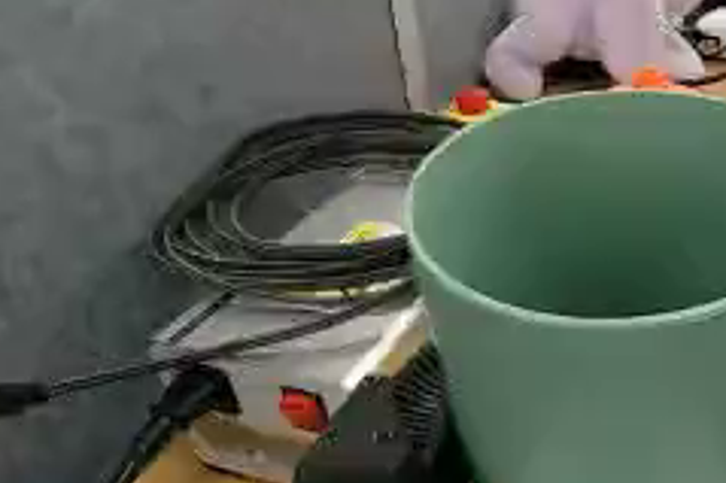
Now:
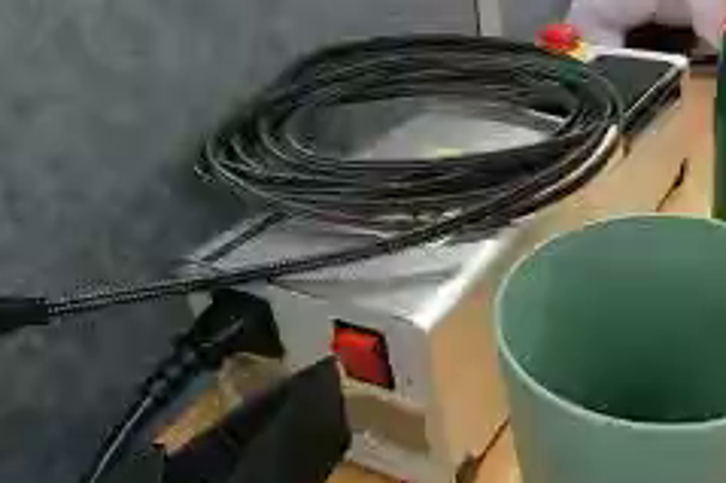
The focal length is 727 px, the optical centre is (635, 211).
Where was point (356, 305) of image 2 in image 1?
[298, 374]
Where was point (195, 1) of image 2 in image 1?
[145, 106]
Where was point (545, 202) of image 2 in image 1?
hidden
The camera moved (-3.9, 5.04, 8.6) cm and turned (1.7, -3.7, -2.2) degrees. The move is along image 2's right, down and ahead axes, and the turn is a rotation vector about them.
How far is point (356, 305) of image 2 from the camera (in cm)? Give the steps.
Match in image 1: (298, 374)
Lens distortion: small
Corrected for the turn = (298, 374) rotated by (-1.7, 3.7, 2.2) degrees = (345, 380)
Parallax in y = 380 - 305 = 75 px
Pixels from centre = 380 - 211 = 169 px
Depth = (focal length * move down - pixels from centre * move ahead) / parallax = (727 * 5.04 - 169 * 8.6) / 75 = (3664.08 - 1453.4) / 75 = 2210.68 / 75 = 29.5 cm
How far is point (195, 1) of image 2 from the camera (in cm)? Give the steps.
Match in image 1: (145, 106)
Lens distortion: small
Corrected for the turn = (145, 106) rotated by (-1.7, 3.7, 2.2) degrees = (216, 115)
Parallax in y = 115 - 1 = 114 px
Pixels from centre = 115 - 211 = -96 px
Depth = (focal length * move down - pixels from centre * move ahead) / parallax = (727 * 5.04 - (-96) * 8.6) / 114 = (3664.08 - (-825.6)) / 114 = 4489.68 / 114 = 39.4 cm
